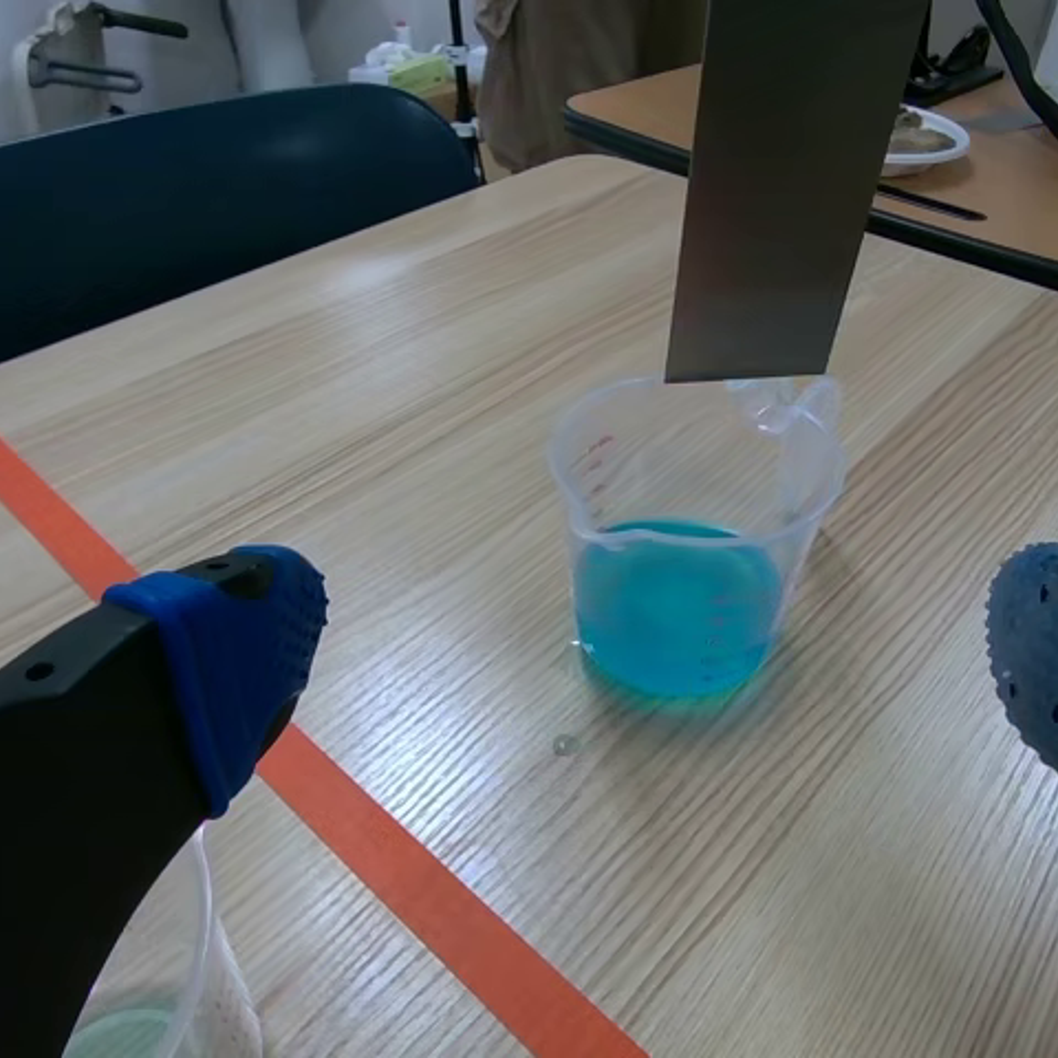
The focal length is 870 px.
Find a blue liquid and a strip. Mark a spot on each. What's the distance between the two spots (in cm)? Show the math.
Blue liquid: at (677, 622), depth ~ 27.9 cm
Strip: at (516, 981), depth ~ 23.6 cm
Gap across the image ~ 10.7 cm
Depth gap = 27.9 - 23.6 = 4.3 cm
Total distance = sqrt(gap across the image**2 + depth gap**2) = sqrt(10.7**2 + 4.3**2) = 11.5 cm
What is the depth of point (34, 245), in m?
0.523
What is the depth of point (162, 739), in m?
0.084
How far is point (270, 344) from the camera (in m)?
0.498
